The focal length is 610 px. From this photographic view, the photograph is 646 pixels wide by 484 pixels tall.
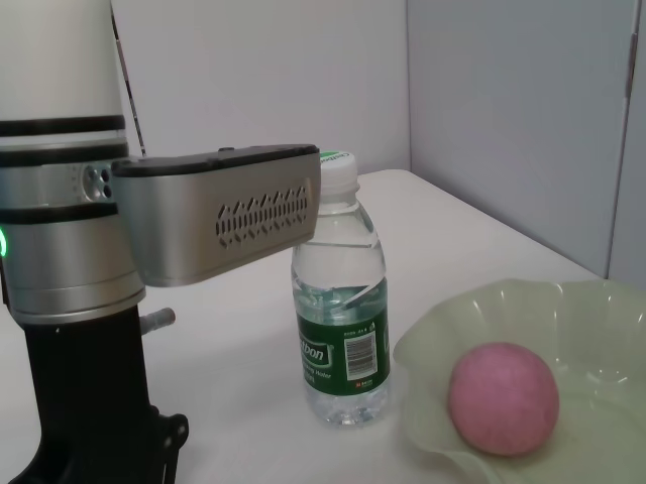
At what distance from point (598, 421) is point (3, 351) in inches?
18.58

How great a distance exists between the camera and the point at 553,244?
62.2 cm

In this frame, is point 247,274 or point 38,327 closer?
point 38,327

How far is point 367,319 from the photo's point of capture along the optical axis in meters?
0.378

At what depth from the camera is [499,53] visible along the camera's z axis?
0.639m

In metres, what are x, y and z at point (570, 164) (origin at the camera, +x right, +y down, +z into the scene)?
(0.223, -0.073, 0.570)

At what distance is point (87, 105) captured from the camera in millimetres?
246

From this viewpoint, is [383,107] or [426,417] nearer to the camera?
[426,417]

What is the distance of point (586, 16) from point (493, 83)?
156mm

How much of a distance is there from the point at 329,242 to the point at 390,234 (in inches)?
13.01

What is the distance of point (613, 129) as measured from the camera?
511mm

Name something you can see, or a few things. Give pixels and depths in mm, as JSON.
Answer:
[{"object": "green fruit plate", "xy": [596, 322], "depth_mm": 434}, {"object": "peach", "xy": [502, 399], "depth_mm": 352}, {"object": "bottle", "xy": [341, 312], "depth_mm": 373}]

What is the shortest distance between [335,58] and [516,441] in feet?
1.924

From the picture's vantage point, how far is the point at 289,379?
0.465 meters

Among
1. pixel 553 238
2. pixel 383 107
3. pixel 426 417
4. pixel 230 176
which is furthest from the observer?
pixel 383 107

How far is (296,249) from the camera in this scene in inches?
14.93

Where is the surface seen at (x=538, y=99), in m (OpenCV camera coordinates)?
(0.201, -0.139, 0.595)

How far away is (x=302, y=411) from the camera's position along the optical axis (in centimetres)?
43.2
